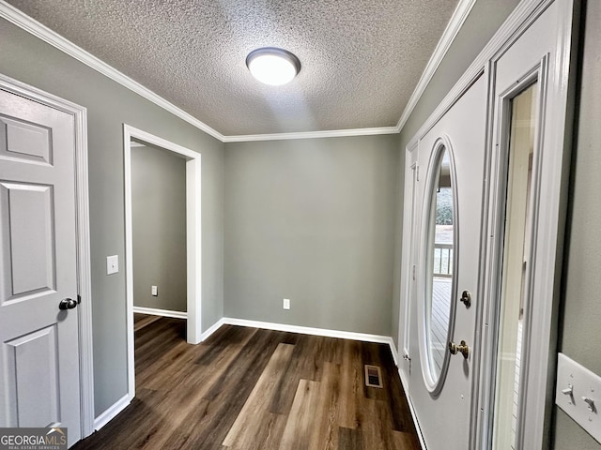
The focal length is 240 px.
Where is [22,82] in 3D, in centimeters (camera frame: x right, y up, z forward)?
(-138, 70, 119)

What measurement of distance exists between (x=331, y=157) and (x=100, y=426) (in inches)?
117

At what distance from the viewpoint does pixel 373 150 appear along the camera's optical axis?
269cm

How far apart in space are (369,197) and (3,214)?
2.73 m

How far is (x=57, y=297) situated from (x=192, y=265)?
1285mm

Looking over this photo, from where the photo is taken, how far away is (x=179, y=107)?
2201 mm

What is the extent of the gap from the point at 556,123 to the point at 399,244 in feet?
6.30

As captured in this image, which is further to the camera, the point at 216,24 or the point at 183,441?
the point at 183,441

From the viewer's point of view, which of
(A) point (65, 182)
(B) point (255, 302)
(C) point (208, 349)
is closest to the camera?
(A) point (65, 182)

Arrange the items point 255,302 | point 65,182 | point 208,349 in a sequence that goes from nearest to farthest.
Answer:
point 65,182
point 208,349
point 255,302

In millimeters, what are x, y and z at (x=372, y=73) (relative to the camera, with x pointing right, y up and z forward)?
(483, 1020, 1621)

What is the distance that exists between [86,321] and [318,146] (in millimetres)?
2526

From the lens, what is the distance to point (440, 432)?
4.12 ft

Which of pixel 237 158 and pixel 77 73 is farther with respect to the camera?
pixel 237 158

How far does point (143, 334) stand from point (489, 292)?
345cm

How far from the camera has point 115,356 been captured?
5.75 feet

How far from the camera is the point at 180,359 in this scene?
2412 millimetres

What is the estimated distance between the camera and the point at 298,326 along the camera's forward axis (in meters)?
2.98

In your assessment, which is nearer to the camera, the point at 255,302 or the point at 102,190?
the point at 102,190

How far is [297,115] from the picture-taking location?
233 cm

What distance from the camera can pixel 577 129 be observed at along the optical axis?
0.54m

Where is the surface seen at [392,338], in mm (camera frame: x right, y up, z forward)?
(1006, -1241, 2623)

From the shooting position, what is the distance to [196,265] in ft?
8.72
